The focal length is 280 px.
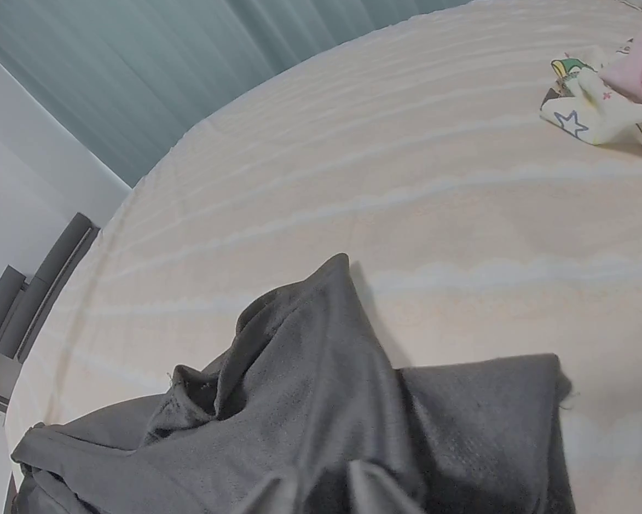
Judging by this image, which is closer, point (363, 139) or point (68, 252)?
point (363, 139)

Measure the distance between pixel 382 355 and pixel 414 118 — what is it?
9.37 inches

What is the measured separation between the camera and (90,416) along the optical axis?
21.6cm

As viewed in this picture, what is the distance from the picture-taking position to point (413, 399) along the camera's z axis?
0.360 feet

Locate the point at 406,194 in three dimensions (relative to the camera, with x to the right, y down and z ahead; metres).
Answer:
(0.059, -0.044, 0.195)

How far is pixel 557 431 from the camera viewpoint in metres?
0.071

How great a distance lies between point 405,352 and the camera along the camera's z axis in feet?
0.400

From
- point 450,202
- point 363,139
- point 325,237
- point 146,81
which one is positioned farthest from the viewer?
point 146,81

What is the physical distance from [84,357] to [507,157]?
21.17 inches

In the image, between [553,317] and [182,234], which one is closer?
[553,317]

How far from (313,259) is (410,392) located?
111 mm

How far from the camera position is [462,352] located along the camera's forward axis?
10.9 cm

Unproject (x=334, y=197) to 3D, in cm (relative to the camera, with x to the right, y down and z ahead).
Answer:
(1.1, -4.8, 23.5)

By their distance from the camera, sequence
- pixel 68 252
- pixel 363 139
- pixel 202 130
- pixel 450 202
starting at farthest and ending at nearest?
pixel 68 252 > pixel 202 130 > pixel 363 139 > pixel 450 202

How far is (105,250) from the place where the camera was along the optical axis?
1.968 feet

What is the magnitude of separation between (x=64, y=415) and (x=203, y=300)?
0.296 meters

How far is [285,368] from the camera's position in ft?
0.499

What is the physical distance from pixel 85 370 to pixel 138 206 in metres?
0.564

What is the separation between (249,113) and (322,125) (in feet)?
1.389

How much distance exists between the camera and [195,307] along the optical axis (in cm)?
23.5

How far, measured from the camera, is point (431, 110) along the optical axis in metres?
0.264

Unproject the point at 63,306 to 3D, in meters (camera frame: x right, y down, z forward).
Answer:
(-0.768, 0.104, 0.653)

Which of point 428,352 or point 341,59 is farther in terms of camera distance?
point 341,59
